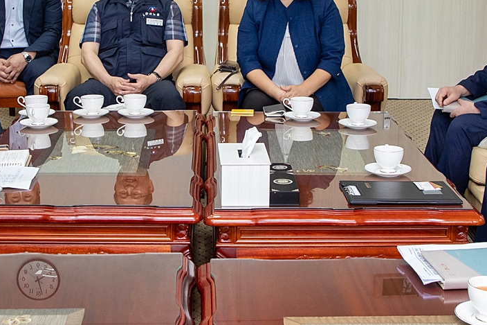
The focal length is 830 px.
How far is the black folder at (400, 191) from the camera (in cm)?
212.7
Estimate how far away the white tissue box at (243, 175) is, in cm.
225.4
